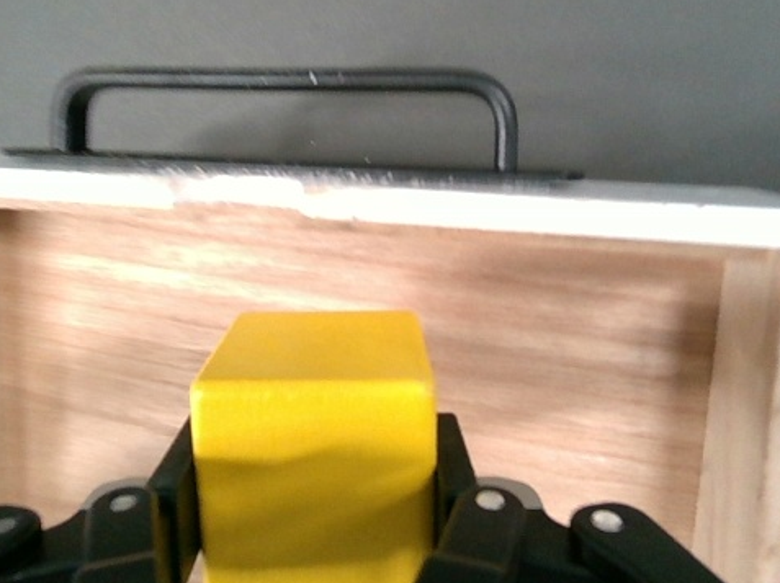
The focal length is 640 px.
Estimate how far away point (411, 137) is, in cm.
32.2
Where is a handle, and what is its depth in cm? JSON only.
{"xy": [76, 93], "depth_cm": 21.9}
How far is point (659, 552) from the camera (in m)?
0.099
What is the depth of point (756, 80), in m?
0.283
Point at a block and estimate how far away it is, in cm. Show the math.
Pixel: (311, 404)
Endpoints: (195, 455), (435, 455)
Apparent size = 435 - 195 = 240 px
Actual size ~ 4.8 cm
Depth = focal length * actual size / apparent size = 640 * 4.8 / 240 = 12.8 cm
